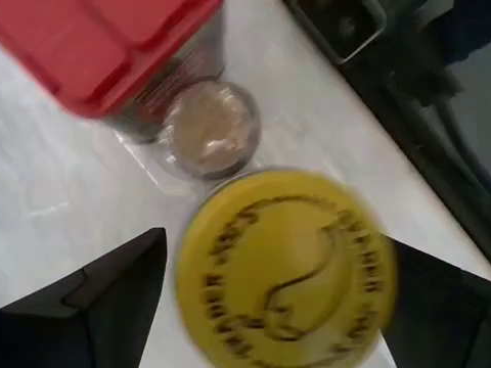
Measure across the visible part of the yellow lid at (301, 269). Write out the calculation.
Actual span ≈ 4.5 cm
Edges: (177, 269), (394, 269)
Apparent span = 394 - 177 = 217 px
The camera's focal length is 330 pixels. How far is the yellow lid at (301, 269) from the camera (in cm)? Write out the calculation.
Distance = focal length * actual span / apparent span = 330 * 4.5 / 217 = 6.8 cm
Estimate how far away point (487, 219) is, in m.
0.19
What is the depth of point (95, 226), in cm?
17.7
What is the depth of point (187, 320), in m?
0.07
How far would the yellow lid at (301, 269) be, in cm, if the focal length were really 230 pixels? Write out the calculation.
Distance = focal length * actual span / apparent span = 230 * 4.5 / 217 = 4.8 cm
